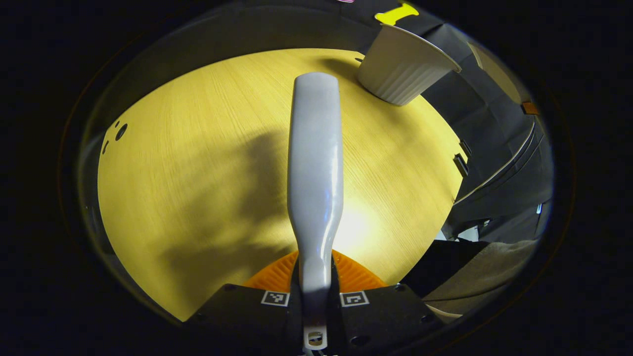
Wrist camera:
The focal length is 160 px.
the point at 418,177 vs the point at 205,219, which is further away the point at 418,177
Compared with the point at 297,111, is the point at 213,244 closer to the camera? no
Find the depth of the point at 290,235. Give it in metres. Round it. 0.19 m
